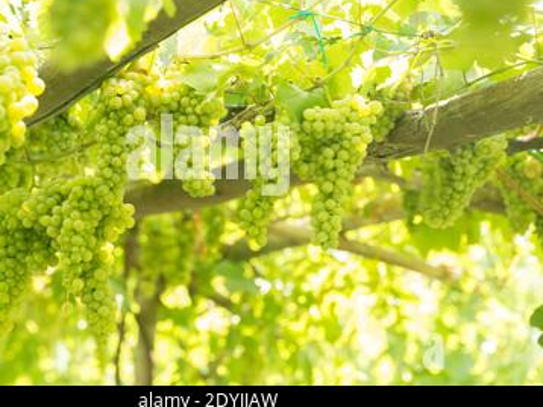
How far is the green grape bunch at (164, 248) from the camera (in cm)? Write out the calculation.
Edges: (163, 214), (163, 291)
Physical size ≈ 14.2 cm
Size in pixels = 291 - 214 = 77 px
Focal length ≈ 1580 px
Distance from the camera = focal length * physical size / size in pixels = 1580 * 14.2 / 77 = 291.4 cm
